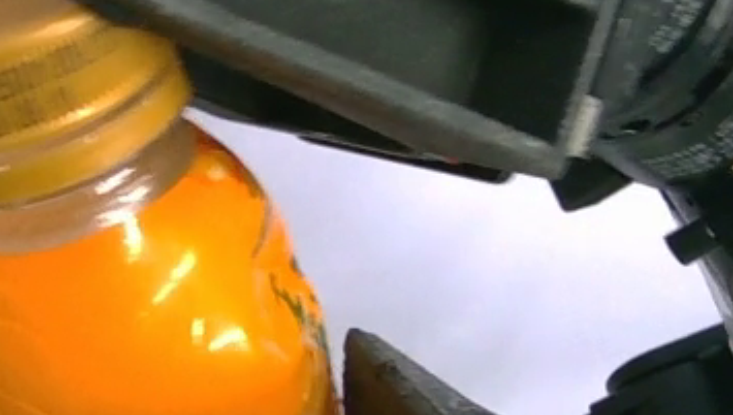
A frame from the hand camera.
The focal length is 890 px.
less depth (the surface at <143, 323> vs the surface at <321, 409>): The surface at <143, 323>
the surface at <294, 376> z-depth: 0.12 m
the surface at <321, 409> ↔ the surface at <294, 376> distance: 0.01 m
